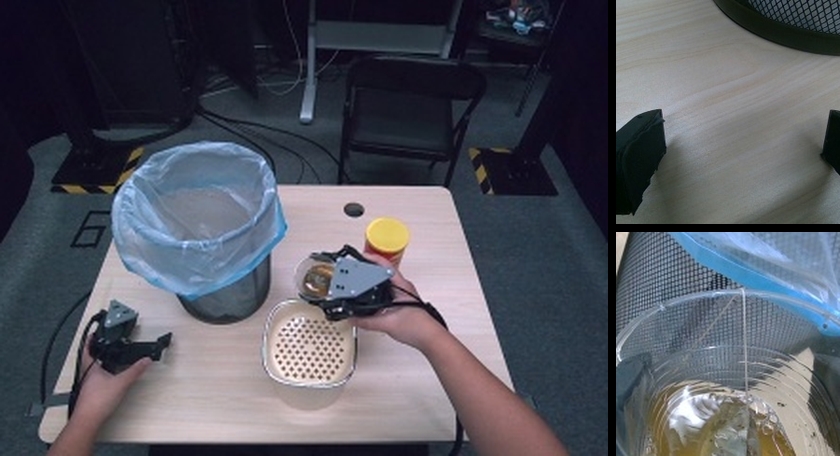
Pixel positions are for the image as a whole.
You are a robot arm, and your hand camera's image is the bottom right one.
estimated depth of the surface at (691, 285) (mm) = 194
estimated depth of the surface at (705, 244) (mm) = 165
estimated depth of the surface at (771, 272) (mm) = 164
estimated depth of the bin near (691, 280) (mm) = 192
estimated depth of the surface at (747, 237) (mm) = 159
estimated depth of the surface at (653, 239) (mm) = 202
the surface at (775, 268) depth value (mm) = 162
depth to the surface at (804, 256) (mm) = 157
